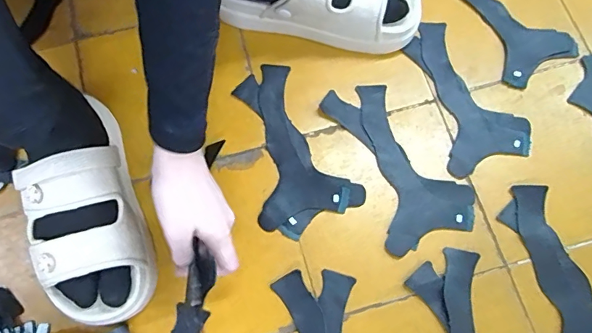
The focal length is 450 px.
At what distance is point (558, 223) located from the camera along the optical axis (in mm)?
481

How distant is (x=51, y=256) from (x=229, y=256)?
164 millimetres

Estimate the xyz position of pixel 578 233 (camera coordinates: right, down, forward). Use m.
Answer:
(0.301, 0.072, 0.479)

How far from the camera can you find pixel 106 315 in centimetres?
43.2

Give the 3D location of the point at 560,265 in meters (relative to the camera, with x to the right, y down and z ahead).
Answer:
(0.274, 0.102, 0.466)

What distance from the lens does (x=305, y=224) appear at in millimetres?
494

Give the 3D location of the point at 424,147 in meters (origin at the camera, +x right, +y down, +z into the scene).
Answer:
(0.146, -0.021, 0.517)

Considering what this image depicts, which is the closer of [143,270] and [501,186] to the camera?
[143,270]

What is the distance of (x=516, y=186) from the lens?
493mm

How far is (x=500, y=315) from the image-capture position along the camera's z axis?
17.71 inches

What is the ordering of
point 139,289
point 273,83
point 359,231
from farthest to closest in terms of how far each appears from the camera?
point 273,83, point 359,231, point 139,289

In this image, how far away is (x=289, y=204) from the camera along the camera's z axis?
0.50 meters

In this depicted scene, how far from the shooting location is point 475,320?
448mm

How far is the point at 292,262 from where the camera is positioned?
479 mm

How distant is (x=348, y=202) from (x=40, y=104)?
0.31 m

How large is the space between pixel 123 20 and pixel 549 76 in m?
0.52

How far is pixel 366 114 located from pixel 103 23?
343 millimetres

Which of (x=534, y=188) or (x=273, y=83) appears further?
(x=273, y=83)

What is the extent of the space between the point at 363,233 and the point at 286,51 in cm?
24.1

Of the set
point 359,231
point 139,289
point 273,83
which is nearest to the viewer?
point 139,289

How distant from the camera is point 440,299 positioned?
0.46 metres

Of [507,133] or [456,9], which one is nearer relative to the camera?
[507,133]

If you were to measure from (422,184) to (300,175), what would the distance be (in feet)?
0.44
